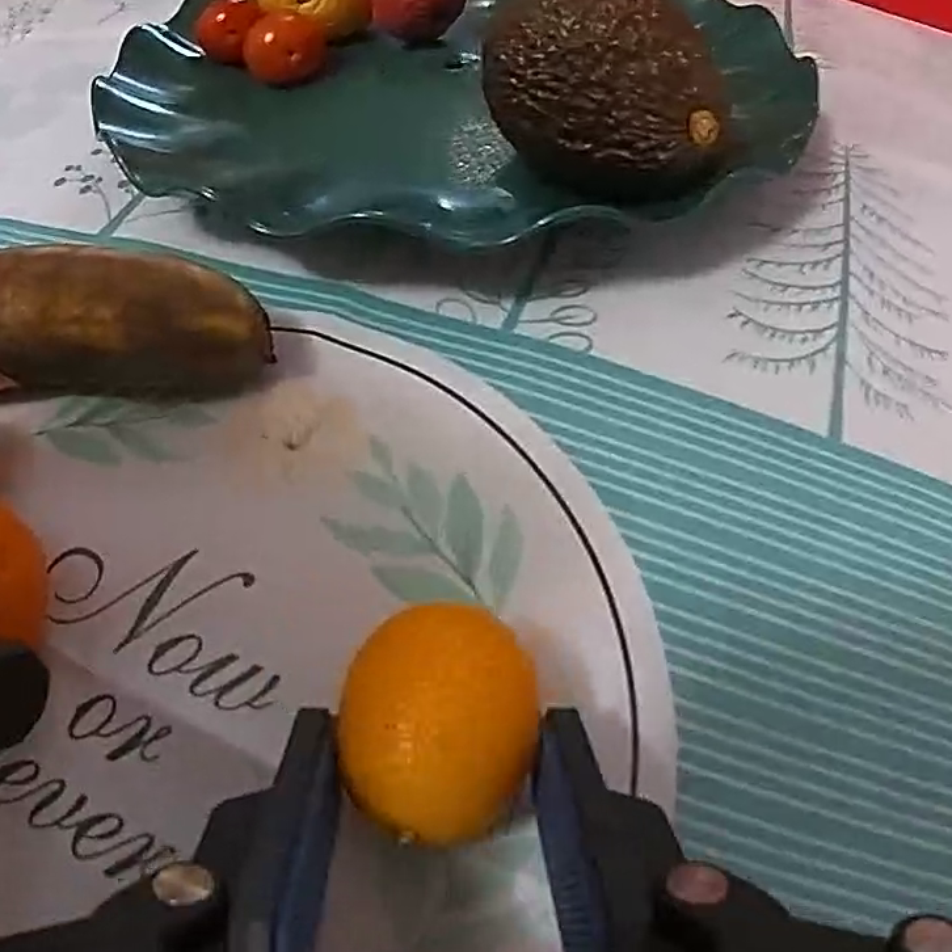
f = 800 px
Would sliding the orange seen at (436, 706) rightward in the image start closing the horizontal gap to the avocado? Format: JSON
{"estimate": "yes"}
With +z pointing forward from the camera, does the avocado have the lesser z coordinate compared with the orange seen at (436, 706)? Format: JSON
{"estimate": "no"}
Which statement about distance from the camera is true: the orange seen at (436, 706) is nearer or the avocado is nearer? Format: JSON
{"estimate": "the orange is nearer"}
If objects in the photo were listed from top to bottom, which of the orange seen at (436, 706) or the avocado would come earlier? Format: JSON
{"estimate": "the avocado"}
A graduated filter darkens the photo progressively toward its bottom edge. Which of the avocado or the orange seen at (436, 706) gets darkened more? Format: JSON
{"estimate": "the orange"}
